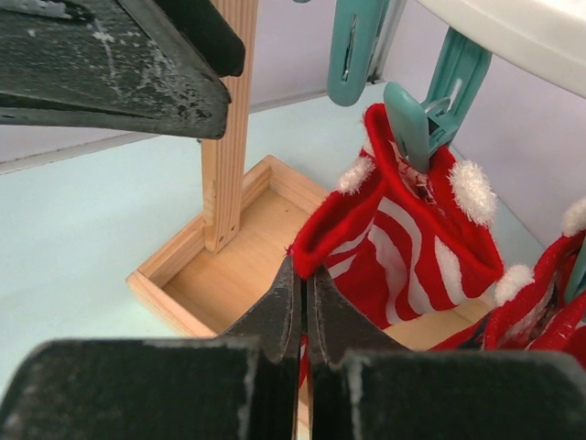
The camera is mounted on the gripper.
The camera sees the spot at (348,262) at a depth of 16 cm.
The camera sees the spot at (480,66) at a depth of 11 cm.
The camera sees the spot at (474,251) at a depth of 13 cm.
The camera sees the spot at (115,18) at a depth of 9 cm.
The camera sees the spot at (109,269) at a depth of 47 cm.
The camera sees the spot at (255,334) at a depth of 8 cm.
